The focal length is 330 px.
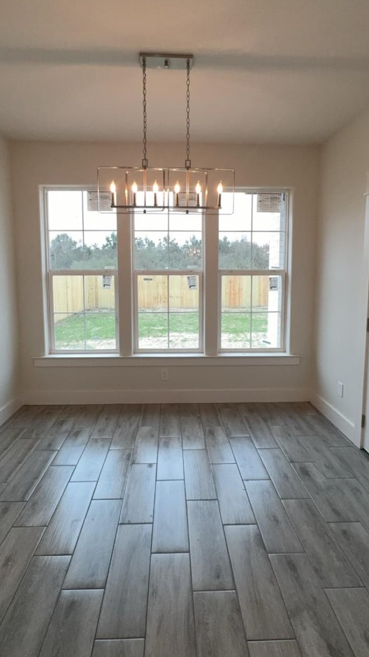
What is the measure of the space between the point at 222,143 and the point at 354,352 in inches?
91.0

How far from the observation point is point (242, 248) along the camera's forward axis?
3.46 meters

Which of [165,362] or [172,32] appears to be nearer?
[172,32]

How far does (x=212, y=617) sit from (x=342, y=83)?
3.05 m

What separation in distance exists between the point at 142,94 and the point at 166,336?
2222mm

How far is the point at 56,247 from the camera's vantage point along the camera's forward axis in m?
3.42

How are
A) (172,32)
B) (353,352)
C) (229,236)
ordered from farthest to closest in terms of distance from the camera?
1. (229,236)
2. (353,352)
3. (172,32)

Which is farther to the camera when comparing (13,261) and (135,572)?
(13,261)

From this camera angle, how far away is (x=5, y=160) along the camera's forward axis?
303 cm

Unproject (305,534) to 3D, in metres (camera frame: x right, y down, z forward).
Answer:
(0.65, 1.10, 1.90)

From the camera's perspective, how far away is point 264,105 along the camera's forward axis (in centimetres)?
237

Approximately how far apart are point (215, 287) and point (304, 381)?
1394 millimetres

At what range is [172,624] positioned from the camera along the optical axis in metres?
1.44

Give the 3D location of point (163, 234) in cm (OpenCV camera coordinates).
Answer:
(-23, -101, 339)

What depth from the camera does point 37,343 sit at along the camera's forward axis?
346 centimetres

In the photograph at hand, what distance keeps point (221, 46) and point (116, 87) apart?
2.60 ft

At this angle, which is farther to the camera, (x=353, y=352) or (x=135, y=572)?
(x=353, y=352)

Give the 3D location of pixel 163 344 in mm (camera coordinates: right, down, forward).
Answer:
(-235, 156, 3595)

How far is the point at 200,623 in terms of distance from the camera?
1.45m

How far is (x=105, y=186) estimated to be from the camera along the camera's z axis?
3241mm

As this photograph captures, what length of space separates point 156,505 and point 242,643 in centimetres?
83

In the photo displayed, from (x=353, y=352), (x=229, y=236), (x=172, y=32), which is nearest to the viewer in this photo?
(x=172, y=32)

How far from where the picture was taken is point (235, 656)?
134 centimetres
